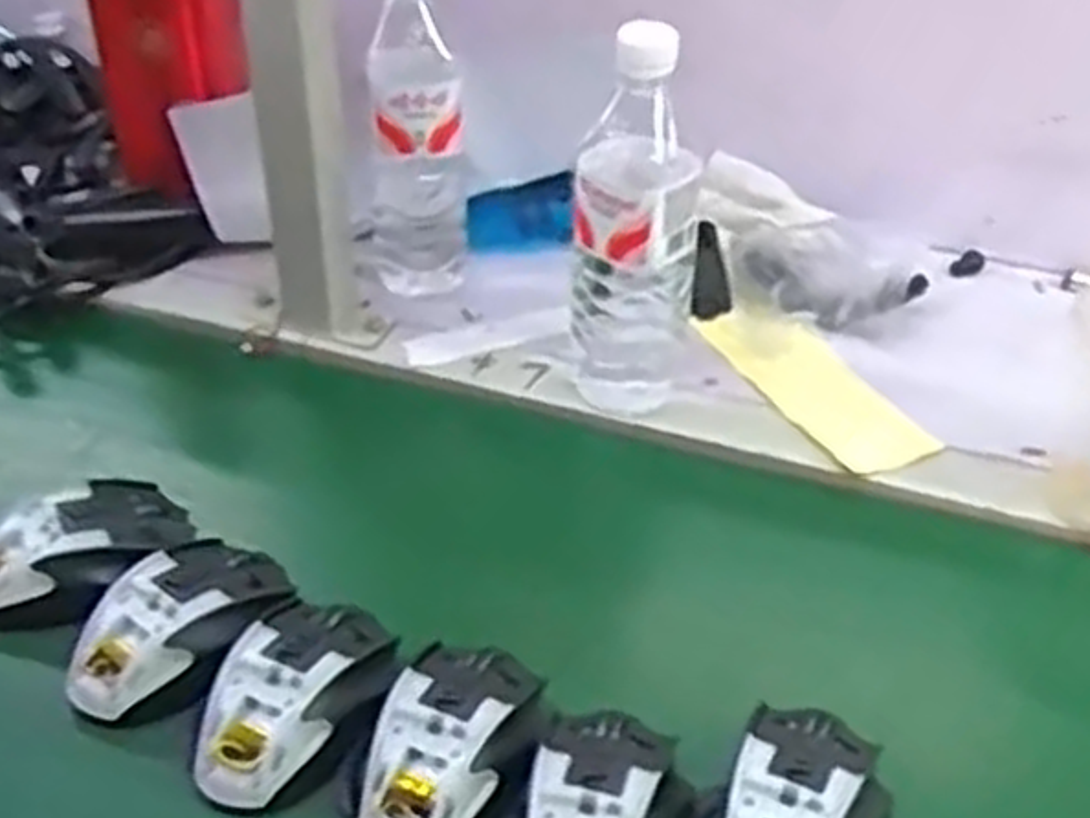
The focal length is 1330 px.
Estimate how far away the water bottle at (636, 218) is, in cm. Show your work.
Edges: (652, 19), (621, 417)
True size ≈ 23.0 cm
Apparent size = √((652 − 621)² + (417 − 19)²) = 399 px
Distance = focal length × true size ÷ apparent size = 1330 × 23.0 ÷ 399 = 76.7 cm
